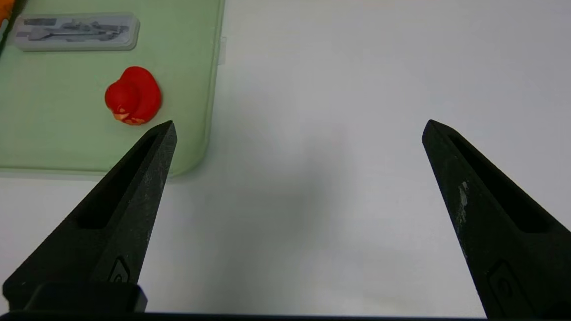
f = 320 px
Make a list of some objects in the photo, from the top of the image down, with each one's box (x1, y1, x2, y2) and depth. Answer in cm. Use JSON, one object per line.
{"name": "clear plastic case", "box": [13, 12, 139, 51], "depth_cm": 31.0}
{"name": "red rubber duck", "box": [105, 66, 162, 125], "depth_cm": 26.1}

